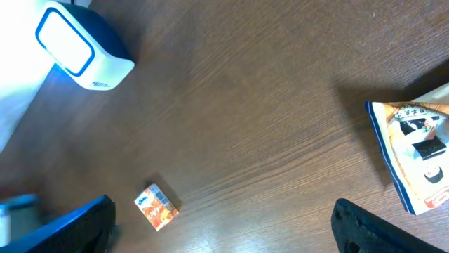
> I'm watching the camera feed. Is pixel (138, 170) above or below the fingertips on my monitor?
In the camera image, pixel (138, 170) is above the fingertips.
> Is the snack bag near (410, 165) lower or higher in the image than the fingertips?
The snack bag near (410, 165) is higher in the image.
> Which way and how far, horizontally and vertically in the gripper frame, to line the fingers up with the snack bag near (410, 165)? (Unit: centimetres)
The gripper should go 18.1 cm right and 5.4 cm down.
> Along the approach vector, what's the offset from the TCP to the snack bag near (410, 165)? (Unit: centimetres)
About 11.2 cm along the axis.
